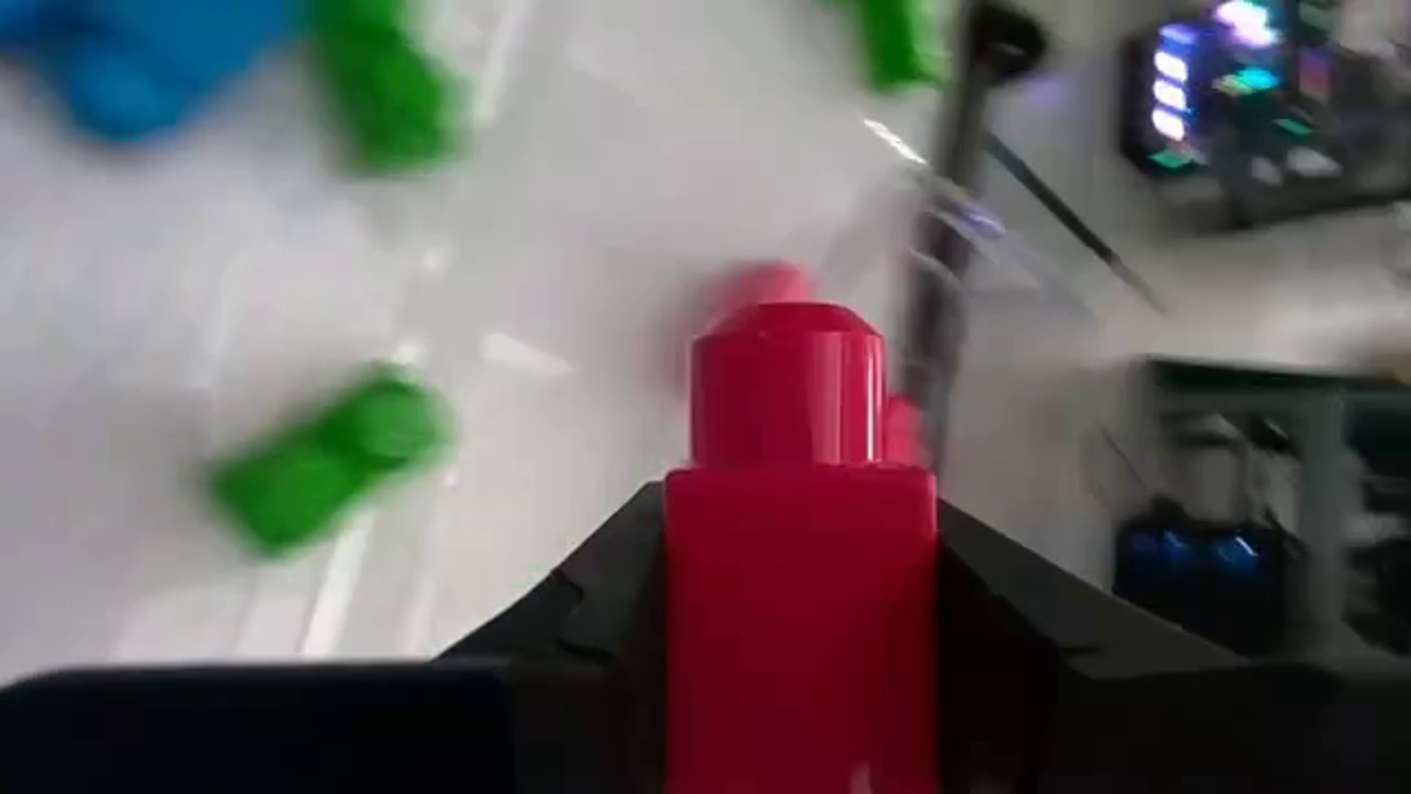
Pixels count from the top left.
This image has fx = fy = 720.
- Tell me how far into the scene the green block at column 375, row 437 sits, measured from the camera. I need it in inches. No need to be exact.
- approximately 8 in
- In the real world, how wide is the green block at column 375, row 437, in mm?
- approximately 28 mm
